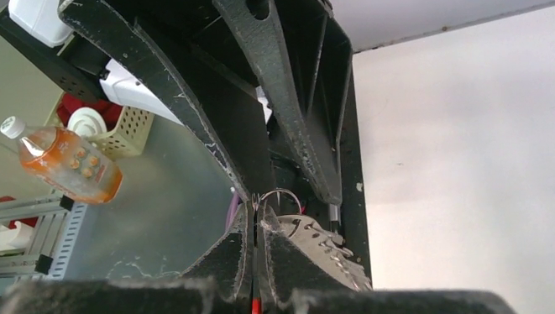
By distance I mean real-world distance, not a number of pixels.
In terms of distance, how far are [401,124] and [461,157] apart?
0.305 feet

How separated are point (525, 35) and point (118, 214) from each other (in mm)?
693

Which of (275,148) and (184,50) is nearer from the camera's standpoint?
(184,50)

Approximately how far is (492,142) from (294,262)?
0.468 meters

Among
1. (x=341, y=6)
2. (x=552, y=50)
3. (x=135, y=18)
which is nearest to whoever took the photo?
(x=135, y=18)

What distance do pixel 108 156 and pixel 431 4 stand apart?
63.4 centimetres

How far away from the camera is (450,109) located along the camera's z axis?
0.514m

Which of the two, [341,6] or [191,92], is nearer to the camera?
[191,92]

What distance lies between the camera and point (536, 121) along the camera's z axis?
46.3 centimetres

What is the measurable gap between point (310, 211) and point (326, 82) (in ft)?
1.110

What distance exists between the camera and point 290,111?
0.134 m

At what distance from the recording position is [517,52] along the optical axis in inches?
20.74

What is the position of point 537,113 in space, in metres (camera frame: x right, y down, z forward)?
(0.325, -0.054, 0.468)

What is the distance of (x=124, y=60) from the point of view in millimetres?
145

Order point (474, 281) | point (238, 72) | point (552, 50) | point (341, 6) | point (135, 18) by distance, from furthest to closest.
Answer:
point (341, 6), point (552, 50), point (474, 281), point (238, 72), point (135, 18)

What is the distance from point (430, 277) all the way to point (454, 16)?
452 millimetres

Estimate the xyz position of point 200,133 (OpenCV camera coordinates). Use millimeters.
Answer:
(-33, -10, 152)

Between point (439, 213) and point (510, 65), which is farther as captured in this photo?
point (510, 65)

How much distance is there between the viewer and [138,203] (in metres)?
0.611

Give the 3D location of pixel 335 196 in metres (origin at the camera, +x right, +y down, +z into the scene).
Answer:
(0.022, 0.016, 0.143)

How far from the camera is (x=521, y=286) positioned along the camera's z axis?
1.228 feet

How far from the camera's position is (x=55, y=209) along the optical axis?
2.181ft

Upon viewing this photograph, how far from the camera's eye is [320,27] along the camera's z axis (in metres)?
0.155
